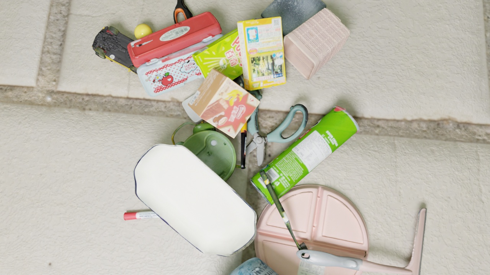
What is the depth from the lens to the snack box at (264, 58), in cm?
72.5
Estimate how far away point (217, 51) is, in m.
0.72
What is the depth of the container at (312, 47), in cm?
74.1
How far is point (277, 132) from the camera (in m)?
0.72
